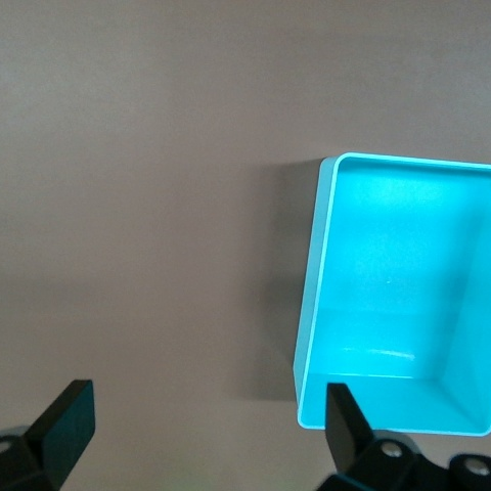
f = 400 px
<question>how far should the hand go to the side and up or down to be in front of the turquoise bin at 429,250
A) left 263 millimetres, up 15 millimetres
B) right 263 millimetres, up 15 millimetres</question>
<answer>B)</answer>
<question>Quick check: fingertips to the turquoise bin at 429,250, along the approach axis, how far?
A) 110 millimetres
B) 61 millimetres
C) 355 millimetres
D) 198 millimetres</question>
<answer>C)</answer>
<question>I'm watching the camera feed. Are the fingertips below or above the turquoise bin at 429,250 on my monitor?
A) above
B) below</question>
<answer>B)</answer>
